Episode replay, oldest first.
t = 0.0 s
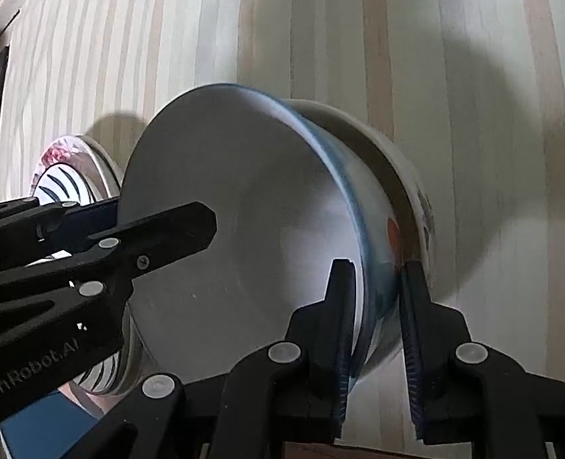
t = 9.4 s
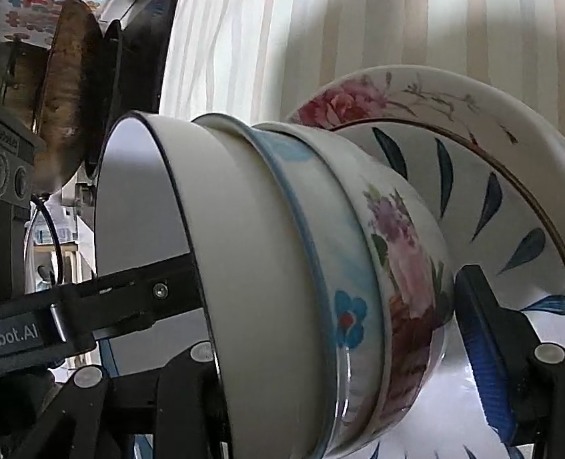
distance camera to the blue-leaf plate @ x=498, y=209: 121 millimetres
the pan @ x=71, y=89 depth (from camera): 435 millimetres
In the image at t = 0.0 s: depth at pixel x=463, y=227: 170 millimetres
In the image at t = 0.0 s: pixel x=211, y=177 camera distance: 172 millimetres
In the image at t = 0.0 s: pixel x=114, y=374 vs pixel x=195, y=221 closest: pixel x=195, y=221
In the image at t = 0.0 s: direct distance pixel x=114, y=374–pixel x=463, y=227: 245 millimetres
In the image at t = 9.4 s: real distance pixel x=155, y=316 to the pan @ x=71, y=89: 424 millimetres
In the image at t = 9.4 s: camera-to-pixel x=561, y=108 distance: 125 millimetres
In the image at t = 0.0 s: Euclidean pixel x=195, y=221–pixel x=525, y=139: 138 millimetres
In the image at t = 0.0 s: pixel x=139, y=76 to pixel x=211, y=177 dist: 178 millimetres
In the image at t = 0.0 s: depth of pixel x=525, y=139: 150 millimetres
